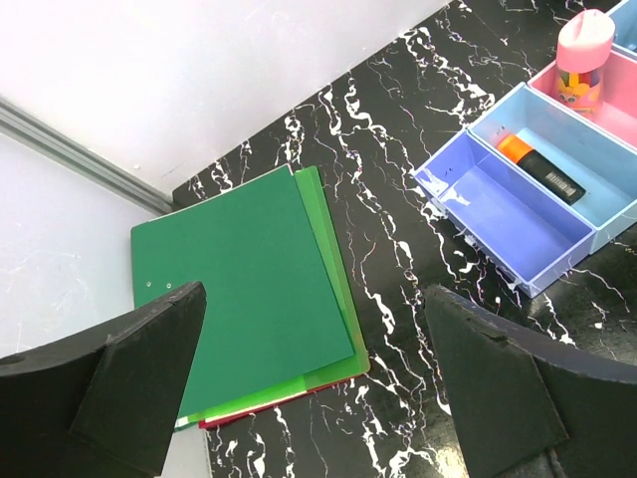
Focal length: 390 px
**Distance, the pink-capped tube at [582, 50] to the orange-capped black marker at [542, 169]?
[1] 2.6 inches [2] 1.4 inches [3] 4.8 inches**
3

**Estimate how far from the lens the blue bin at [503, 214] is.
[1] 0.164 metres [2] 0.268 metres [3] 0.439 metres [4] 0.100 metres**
3

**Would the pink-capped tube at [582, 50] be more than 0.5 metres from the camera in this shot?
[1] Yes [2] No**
2

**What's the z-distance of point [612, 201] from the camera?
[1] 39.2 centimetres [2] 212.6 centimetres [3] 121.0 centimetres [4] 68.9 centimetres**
1

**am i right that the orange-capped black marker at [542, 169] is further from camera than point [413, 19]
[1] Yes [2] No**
2

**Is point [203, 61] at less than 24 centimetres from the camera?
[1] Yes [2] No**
2

